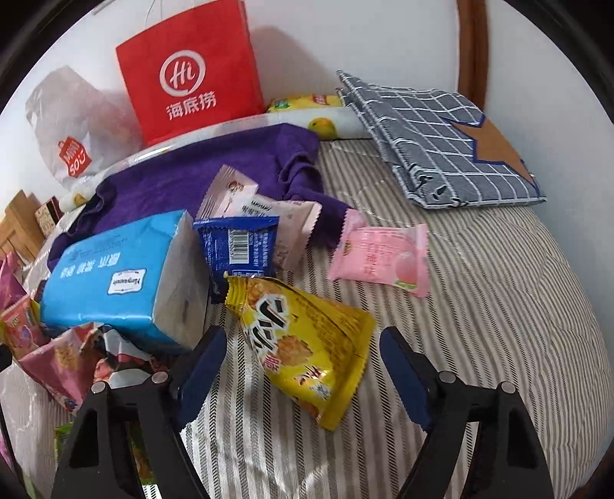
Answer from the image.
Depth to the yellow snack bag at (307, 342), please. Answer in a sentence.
The camera is separated from the yellow snack bag at (307, 342) by 9.6 centimeters.
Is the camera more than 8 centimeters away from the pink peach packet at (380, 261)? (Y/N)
Y
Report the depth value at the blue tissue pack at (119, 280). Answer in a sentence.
From where the picture was taken, the blue tissue pack at (119, 280) is about 10.3 centimeters away.
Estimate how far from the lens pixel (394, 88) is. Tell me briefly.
Measured from the camera, pixel (394, 88) is 32.6 centimeters away.
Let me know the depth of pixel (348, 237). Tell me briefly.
Pixel (348, 237) sits 16.3 centimeters from the camera.
